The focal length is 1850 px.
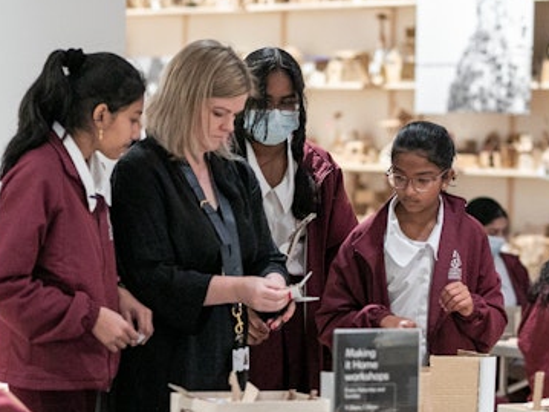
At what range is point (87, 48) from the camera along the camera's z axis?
22.2ft

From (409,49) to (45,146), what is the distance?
20.6 feet

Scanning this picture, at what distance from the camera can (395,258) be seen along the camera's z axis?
4654 mm

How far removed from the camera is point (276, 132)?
4.87 meters

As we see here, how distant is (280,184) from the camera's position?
5.00 meters

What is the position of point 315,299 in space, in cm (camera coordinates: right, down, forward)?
(11, 24, 473)

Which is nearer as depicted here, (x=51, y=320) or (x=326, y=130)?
(x=51, y=320)

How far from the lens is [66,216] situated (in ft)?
13.8

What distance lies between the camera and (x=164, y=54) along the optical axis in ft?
38.8

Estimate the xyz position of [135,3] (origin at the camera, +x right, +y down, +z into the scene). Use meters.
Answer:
(-0.87, -1.27, 11.63)

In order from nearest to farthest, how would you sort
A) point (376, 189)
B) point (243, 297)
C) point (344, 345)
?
point (344, 345), point (243, 297), point (376, 189)

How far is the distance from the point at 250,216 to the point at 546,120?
551 centimetres

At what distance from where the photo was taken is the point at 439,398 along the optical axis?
446 cm

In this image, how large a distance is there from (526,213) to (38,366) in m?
6.17

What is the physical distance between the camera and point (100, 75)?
13.9 feet

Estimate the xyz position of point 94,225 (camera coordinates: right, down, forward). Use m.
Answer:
(-0.42, 0.05, 4.27)

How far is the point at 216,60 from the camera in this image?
435 cm

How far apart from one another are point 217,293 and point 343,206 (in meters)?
0.91

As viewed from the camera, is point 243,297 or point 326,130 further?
point 326,130

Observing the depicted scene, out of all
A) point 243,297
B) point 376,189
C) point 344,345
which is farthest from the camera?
point 376,189

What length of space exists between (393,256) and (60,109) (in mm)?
950

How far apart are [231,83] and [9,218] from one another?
2.05 ft

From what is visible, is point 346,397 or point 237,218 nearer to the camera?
point 346,397
